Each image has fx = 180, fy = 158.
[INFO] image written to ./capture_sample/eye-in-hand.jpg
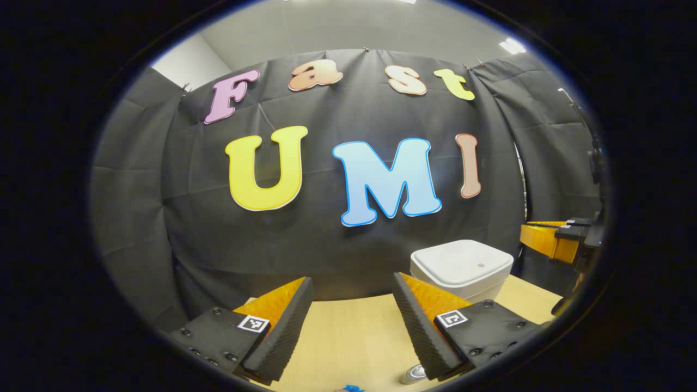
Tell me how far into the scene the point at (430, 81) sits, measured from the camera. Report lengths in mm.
510 millimeters
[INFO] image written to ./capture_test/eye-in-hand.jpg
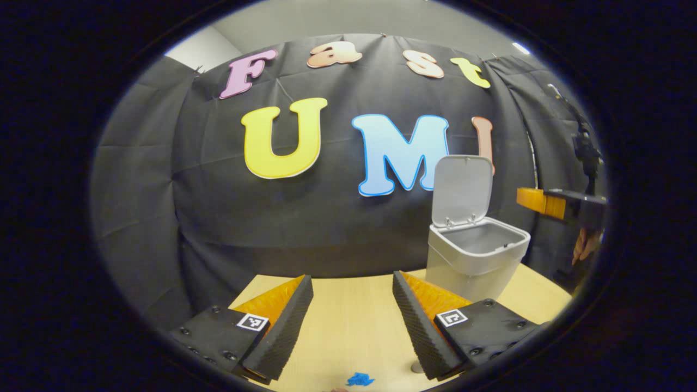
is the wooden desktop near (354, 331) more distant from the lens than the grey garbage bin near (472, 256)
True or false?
true
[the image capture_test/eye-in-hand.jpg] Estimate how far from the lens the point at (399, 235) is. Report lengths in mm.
586 millimeters
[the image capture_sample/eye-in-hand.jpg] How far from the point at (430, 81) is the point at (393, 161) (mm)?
473 millimeters
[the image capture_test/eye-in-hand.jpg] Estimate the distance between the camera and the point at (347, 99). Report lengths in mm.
510 millimeters
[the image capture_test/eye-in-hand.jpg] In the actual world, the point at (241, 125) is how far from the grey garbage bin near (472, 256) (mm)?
829 millimeters
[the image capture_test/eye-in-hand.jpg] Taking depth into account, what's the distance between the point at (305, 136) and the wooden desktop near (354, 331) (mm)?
694 millimeters
